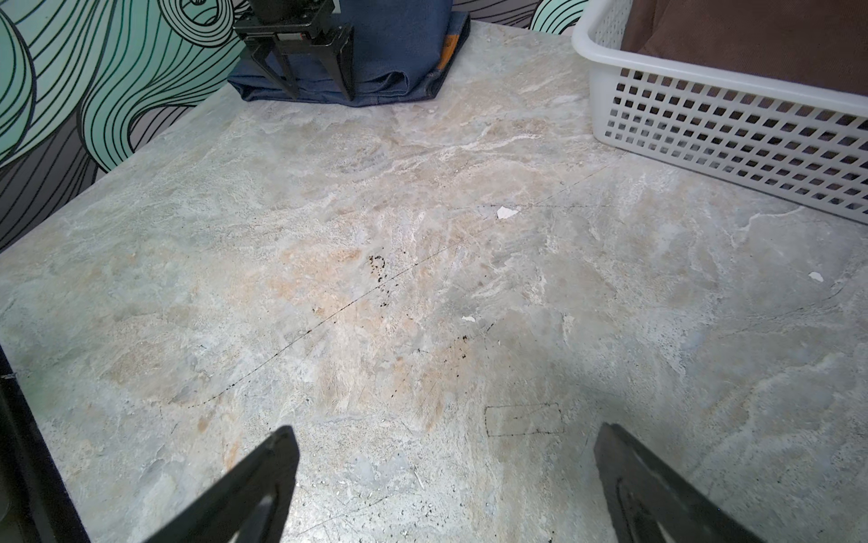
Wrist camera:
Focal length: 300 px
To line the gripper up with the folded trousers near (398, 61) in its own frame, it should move 2.3 inches to the left and 5.5 inches up.
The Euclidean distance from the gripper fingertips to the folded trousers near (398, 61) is 17.7 inches.
